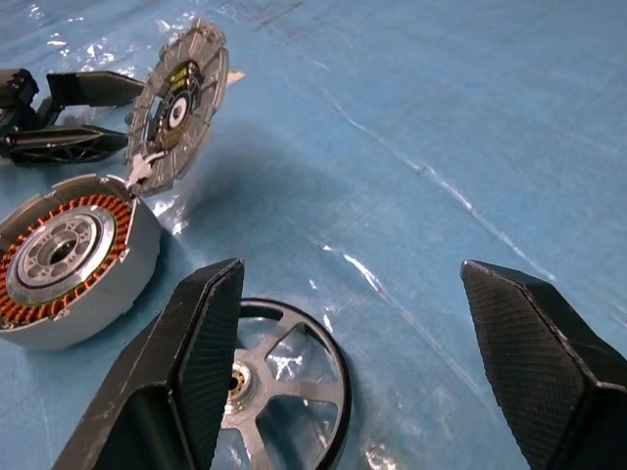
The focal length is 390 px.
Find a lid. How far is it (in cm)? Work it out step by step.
Position in the image: (179, 100)
Opposite edges: (140, 194), (211, 24)
Size in the image = √((211 - 140)² + (194 - 24)²) = 184 px
Physical size ≈ 9.0 cm
Distance from the camera = focal length · physical size / size in the image = 390 · 9.0 / 184 = 19.1 cm
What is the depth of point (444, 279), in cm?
17.4
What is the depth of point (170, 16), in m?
0.456
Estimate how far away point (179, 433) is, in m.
0.063
